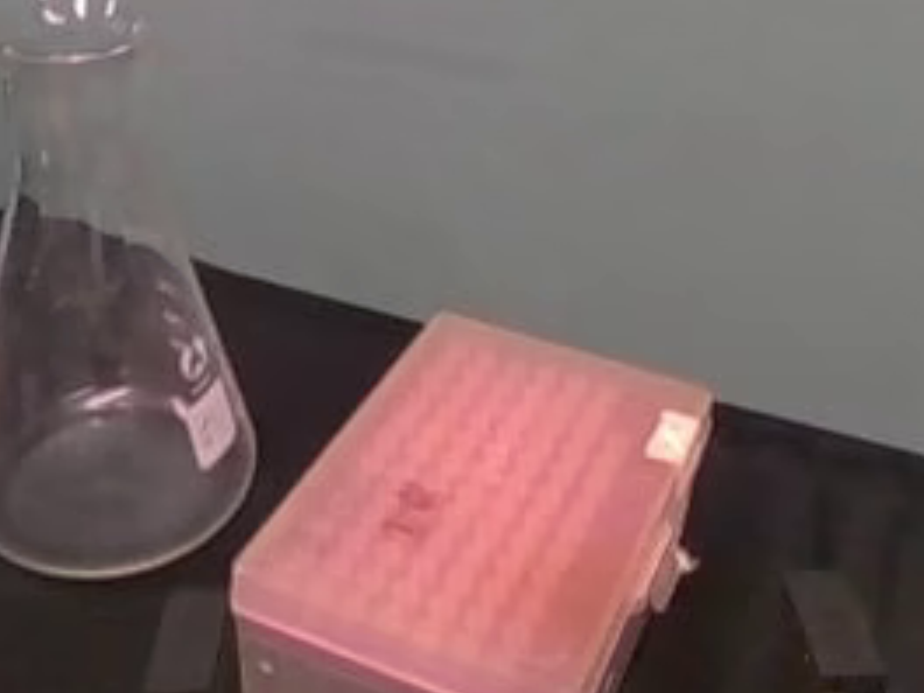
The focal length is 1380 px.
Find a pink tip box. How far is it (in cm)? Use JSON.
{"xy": [463, 565], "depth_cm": 31.8}
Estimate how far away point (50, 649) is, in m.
0.358
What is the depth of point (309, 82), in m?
0.785
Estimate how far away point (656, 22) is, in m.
0.688
